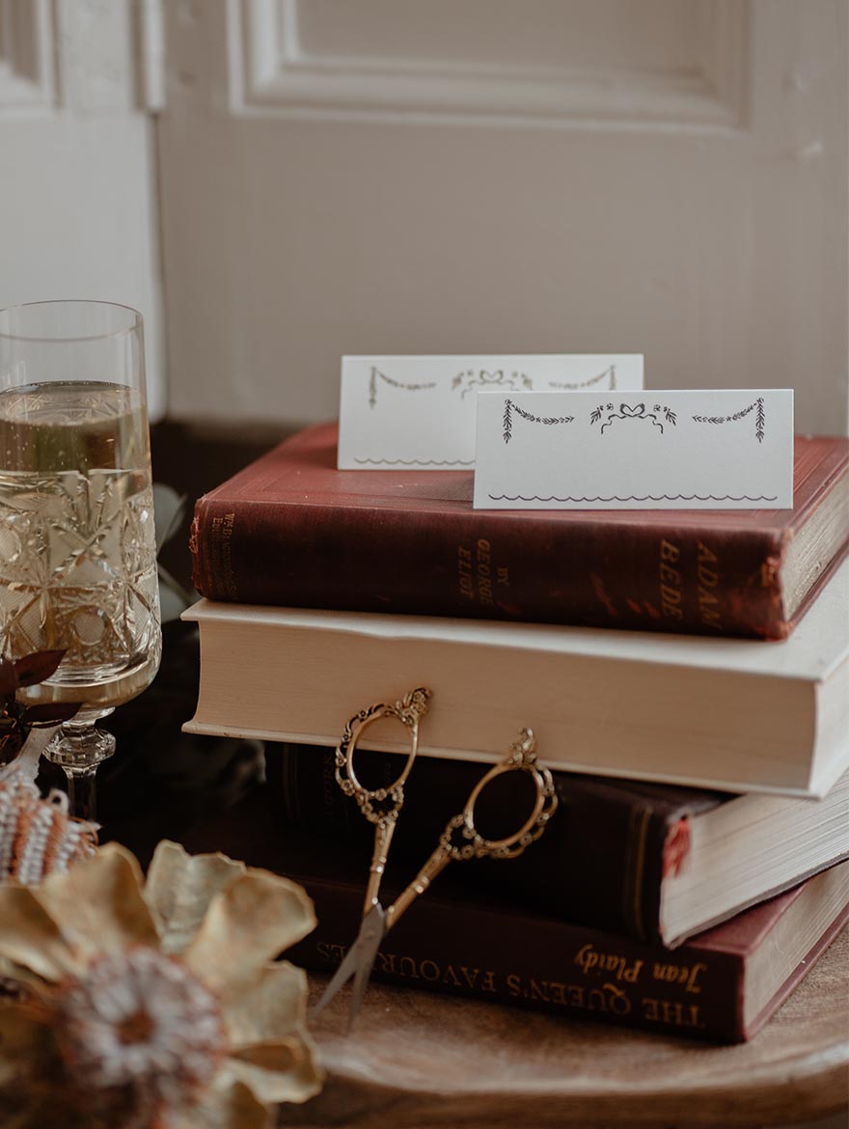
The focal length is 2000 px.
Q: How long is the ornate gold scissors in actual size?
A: 3.8 inches
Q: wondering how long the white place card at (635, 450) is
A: 3.6 inches
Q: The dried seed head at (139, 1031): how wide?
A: 1.6 inches
